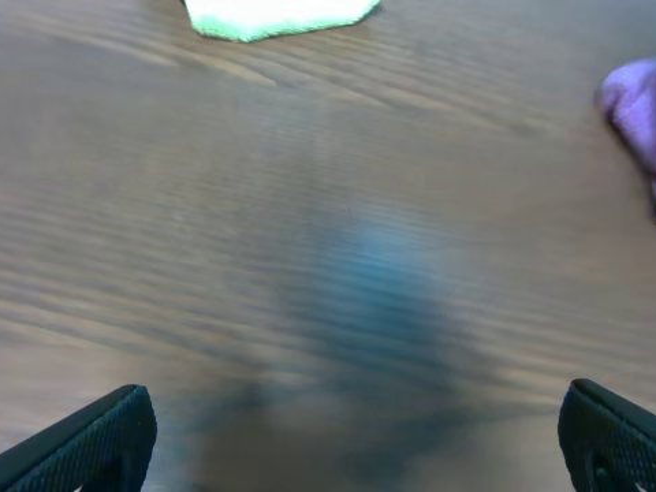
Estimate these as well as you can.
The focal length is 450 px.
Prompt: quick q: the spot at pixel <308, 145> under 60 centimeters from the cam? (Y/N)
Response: Y.

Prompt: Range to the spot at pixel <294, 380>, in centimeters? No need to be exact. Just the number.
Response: 19

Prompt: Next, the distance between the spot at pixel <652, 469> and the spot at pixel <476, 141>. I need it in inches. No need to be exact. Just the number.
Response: 10

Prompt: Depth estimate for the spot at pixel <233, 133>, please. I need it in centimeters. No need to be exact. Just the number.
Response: 26

